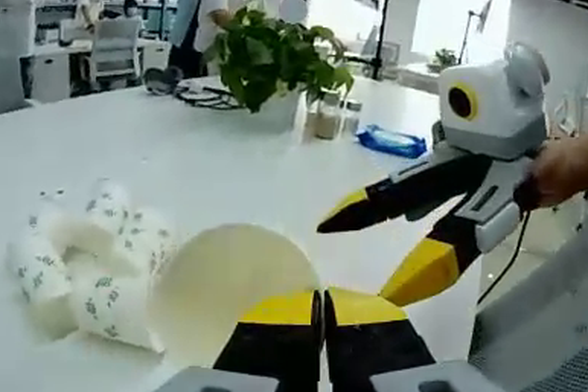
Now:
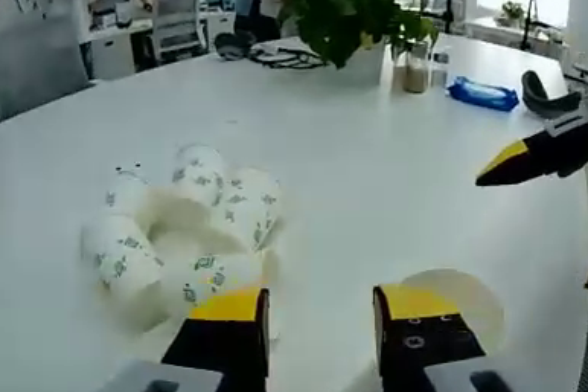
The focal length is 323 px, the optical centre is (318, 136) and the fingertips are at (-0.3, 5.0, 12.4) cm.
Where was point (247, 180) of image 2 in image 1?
[146, 216]
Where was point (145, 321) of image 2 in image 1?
[56, 329]
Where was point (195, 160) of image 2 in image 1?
[106, 194]
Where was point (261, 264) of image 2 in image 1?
[152, 287]
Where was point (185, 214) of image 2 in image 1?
[94, 239]
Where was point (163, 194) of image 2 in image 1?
[77, 221]
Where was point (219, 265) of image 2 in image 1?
[115, 285]
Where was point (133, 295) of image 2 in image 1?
[47, 305]
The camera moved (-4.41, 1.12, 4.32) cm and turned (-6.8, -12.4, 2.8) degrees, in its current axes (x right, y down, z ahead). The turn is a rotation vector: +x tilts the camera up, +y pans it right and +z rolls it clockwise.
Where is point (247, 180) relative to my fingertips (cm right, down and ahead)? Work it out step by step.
In image 1: (146, 216)
Lens distortion: too large to triangulate
Estimated depth ~ 30.8 cm
Right of the camera ~ -7.0 cm
Down from the camera ~ 4.3 cm
Offset = (right, down, depth) - fingertips = (-7.0, 4.3, 30.8) - (-0.3, 5.0, 12.4) = (-6.7, -0.7, 18.4) cm
Between the fingers? no
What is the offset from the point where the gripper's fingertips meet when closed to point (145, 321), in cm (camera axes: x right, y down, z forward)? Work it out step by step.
In image 1: (56, 329)
Lens distortion: too large to triangulate
Estimated depth ~ 21.3 cm
Right of the camera ~ -14.8 cm
Down from the camera ~ 15.8 cm
Offset = (right, down, depth) - fingertips = (-14.8, 15.8, 21.3) - (-0.3, 5.0, 12.4) = (-14.5, 10.8, 8.9) cm
Between the fingers? no
